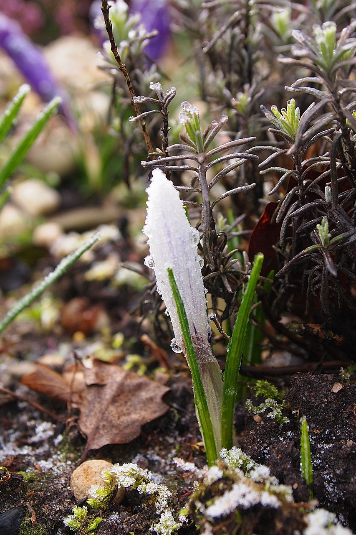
the small pebble at (x=91, y=478) grip opening (cm) = 1.4
the narrow green shoot at (x=194, y=376) length estimate (cm) = 5.0
the green grass blade at (x=237, y=355) distance from the small pebble at (x=91, y=478) (cm) = 5.2
the green grass blade at (x=237, y=355) overall length (cm) = 4.8
